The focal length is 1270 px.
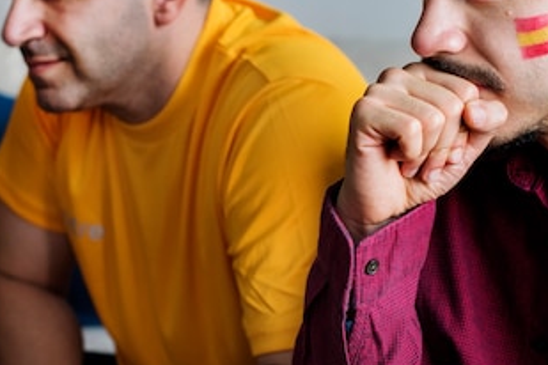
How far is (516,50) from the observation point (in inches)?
46.6

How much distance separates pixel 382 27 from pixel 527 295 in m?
1.22

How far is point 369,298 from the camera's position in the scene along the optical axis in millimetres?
1209

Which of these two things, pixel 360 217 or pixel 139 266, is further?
pixel 139 266

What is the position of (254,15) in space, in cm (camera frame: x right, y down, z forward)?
(-3, -23, 178)

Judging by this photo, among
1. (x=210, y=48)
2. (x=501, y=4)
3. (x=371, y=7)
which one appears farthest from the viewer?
(x=371, y=7)

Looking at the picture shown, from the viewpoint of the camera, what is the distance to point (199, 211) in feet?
5.16

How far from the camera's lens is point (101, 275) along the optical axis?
174cm

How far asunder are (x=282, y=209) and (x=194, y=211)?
198 mm

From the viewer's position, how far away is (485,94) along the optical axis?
1207 mm

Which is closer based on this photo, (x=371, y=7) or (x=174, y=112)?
(x=174, y=112)

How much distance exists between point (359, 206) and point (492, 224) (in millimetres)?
192

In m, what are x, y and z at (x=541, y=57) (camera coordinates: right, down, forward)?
(0.25, -0.12, 1.19)

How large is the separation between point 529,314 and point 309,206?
0.91 ft

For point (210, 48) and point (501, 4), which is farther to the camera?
point (210, 48)

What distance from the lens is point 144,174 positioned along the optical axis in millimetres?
1684

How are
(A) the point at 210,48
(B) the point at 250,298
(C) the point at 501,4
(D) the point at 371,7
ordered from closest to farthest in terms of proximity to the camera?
1. (C) the point at 501,4
2. (B) the point at 250,298
3. (A) the point at 210,48
4. (D) the point at 371,7

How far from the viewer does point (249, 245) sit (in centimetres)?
145

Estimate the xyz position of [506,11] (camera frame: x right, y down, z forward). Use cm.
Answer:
(21, -16, 118)

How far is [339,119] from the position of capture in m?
1.48

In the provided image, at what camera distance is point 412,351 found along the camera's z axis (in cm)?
128

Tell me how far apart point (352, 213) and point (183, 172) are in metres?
0.44

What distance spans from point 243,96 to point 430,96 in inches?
16.0
